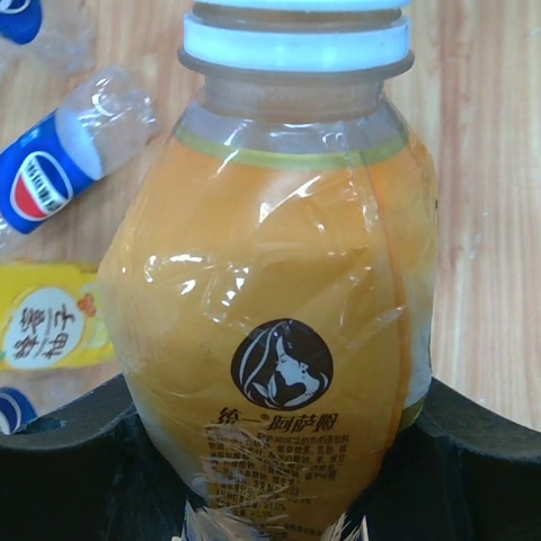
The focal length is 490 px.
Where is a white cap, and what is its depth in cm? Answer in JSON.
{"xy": [242, 50], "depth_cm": 5.5}
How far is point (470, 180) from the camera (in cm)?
31.4
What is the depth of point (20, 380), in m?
0.410
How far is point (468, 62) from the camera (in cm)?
31.9
